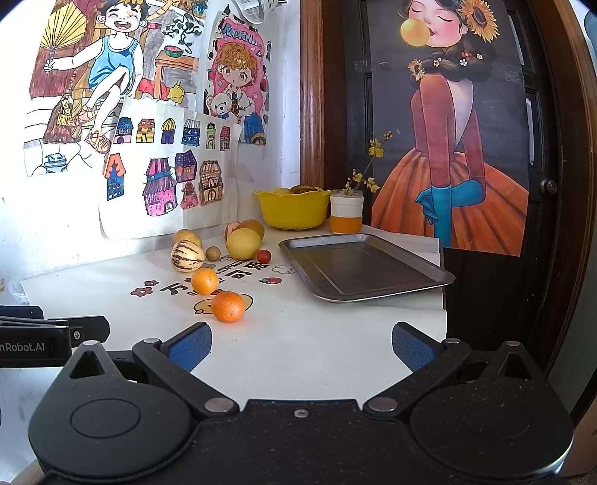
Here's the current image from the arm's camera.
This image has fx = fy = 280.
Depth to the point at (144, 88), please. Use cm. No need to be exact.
38 cm
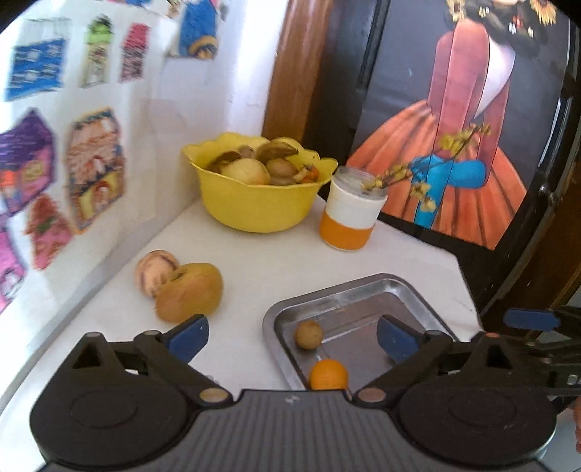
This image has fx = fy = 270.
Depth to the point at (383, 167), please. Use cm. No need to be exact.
65 cm
